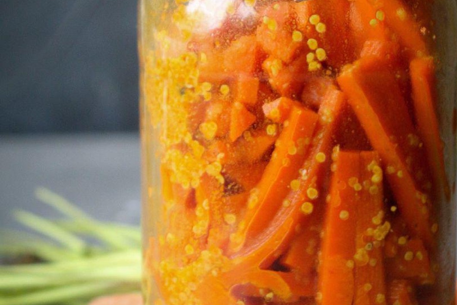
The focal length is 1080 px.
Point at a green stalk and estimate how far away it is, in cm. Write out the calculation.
Location: (83, 220)
Opposite edges: (36, 191), (128, 247)
Apparent size = √((128 - 36)² + (247 - 191)²) = 108 px
Physical size ≈ 4.6 cm
Depth = focal length · physical size / apparent size = 1080 · 4.6 / 108 = 46.0 cm
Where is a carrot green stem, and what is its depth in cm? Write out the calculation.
Location: (51, 231)
Opposite edges: (15, 212), (86, 249)
Apparent size = √((86 - 15)² + (249 - 212)²) = 80 px
Physical size ≈ 3.4 cm
Depth = focal length · physical size / apparent size = 1080 · 3.4 / 80 = 45.9 cm
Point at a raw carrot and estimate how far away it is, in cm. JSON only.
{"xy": [338, 274], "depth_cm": 27.1}
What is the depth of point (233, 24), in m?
0.273
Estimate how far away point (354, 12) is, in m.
0.273
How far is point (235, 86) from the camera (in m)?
0.272
